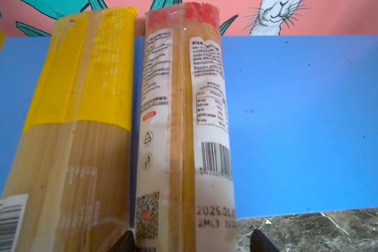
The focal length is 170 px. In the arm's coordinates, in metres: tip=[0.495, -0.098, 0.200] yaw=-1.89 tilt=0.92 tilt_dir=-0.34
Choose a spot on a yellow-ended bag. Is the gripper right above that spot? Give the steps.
Yellow-ended bag: at (79, 129)
Where the gripper would land: (190, 240)
Gap right in the picture ≈ -0.080 m
Gap up in the picture ≈ 0.065 m
Picture right, in the arm's axes = (cos(yaw), sin(yaw)) = (cos(-1.89), sin(-1.89)) = (-0.314, -0.949)
Picture up, in the arm's axes = (-sin(yaw), cos(yaw)) = (0.949, -0.314)
Move = gap right × picture right + gap up × picture up = -0.080 × (-0.314, -0.949) + 0.065 × (0.949, -0.314) = (0.087, 0.056) m
Target = tip + move = (0.495, -0.098) + (0.087, 0.056) = (0.582, -0.042) m
Length of the move = √(0.087² + 0.056²) = 0.103 m
Lined up (within 0.02 m)? 0.103 ≥ 0.02, so no
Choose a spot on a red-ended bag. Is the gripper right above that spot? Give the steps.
Red-ended bag: at (184, 153)
Where the gripper would land: (190, 240)
Gap right in the picture ≈ -0.004 m
Gap up in the picture ≈ 0.044 m
Picture right, in the arm's axes = (cos(yaw), sin(yaw)) = (cos(-1.89), sin(-1.89)) = (-0.314, -0.949)
Picture up, in the arm's axes = (-sin(yaw), cos(yaw)) = (0.949, -0.314)
Move = gap right × picture right + gap up × picture up = -0.004 × (-0.314, -0.949) + 0.044 × (0.949, -0.314) = (0.043, -0.010) m
Target = tip + move = (0.495, -0.098) + (0.043, -0.010) = (0.538, -0.108) m
Length of the move = √(0.043² + (-0.010)²) = 0.044 m
Lined up (within 0.02 m)? 0.044 ≥ 0.02, so no
